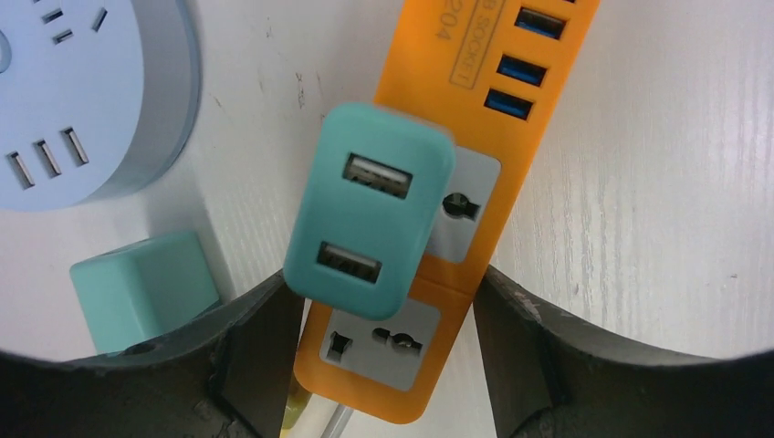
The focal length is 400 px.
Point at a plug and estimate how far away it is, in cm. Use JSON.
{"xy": [382, 166], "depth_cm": 7.4}
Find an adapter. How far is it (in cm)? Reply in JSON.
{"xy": [100, 77], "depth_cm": 12.4}
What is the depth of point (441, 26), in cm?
10.6
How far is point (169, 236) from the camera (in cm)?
15.1
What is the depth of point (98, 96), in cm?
12.6
